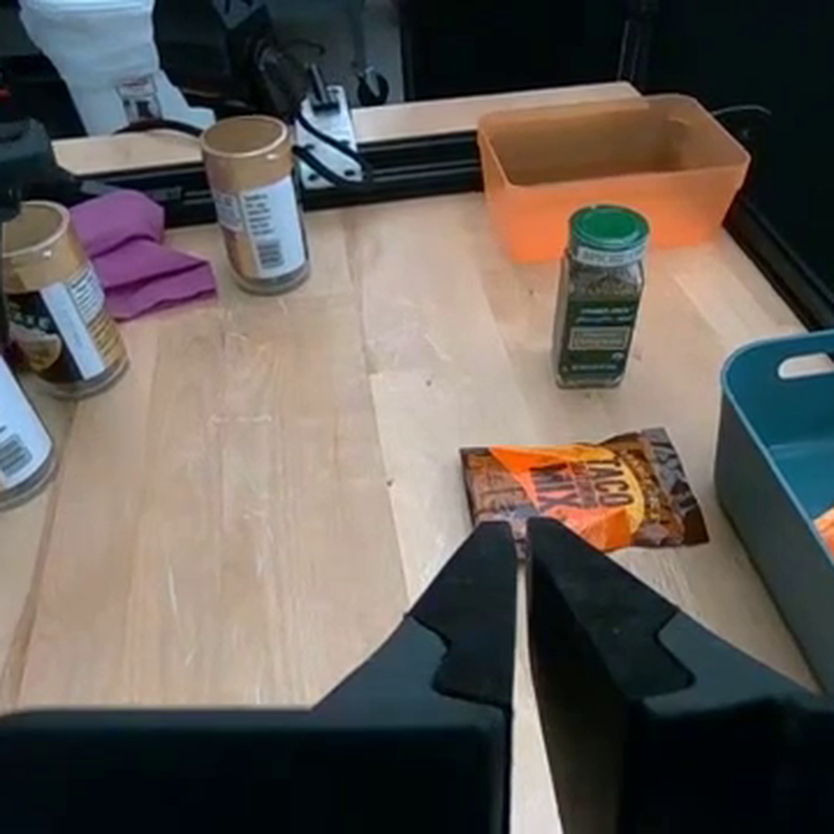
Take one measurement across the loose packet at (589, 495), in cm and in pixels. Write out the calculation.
Actual span ≈ 12.5 cm
Opposite edges: (468, 508), (690, 485)
Apparent span = √((690 − 468)² + (508 − 485)²) = 223 px
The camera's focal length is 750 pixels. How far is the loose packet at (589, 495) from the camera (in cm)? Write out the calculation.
Depth = focal length × actual span ÷ apparent span = 750 × 12.5 ÷ 223 = 42.0 cm
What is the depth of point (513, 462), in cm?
41.9
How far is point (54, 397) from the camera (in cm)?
48.2
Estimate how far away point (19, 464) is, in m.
0.40
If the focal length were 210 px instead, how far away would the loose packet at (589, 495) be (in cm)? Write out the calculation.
Depth = focal length × actual span ÷ apparent span = 210 × 12.5 ÷ 223 = 11.8 cm
